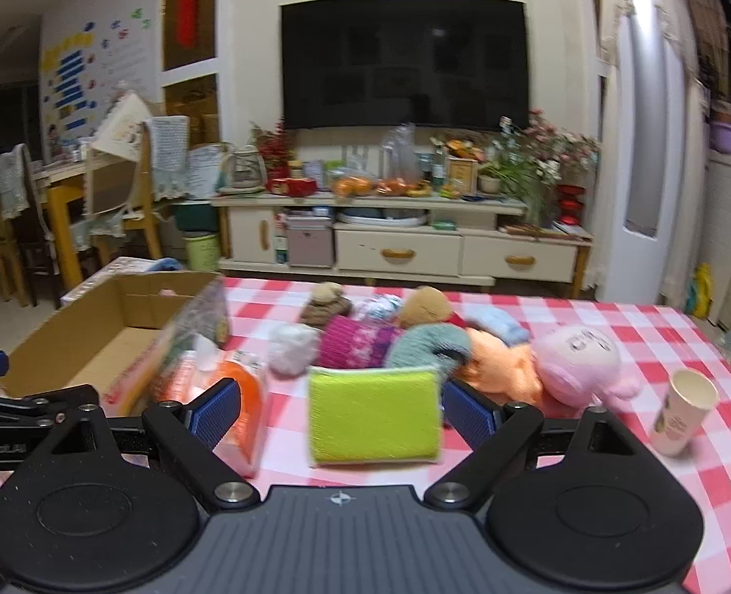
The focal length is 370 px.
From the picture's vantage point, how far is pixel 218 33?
1.479m

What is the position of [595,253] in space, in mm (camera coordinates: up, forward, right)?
(177, 1342, 968)

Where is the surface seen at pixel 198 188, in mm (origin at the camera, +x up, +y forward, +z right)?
(553, 1705, -845)

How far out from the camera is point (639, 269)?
1193mm

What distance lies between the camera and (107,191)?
1364mm

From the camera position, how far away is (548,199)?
4.610 ft

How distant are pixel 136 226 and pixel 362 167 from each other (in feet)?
3.597

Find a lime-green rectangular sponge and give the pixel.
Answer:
(374, 416)

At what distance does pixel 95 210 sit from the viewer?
54.50 inches

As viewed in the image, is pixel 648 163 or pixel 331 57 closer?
pixel 648 163

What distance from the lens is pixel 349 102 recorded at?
150.9 cm

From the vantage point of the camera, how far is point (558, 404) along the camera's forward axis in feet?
1.038

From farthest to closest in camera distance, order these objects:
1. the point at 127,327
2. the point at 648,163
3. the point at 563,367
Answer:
the point at 648,163 → the point at 127,327 → the point at 563,367

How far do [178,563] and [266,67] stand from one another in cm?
195.3

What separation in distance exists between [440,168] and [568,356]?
135.9 cm

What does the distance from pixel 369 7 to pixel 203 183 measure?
1.190 meters

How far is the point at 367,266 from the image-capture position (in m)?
1.521
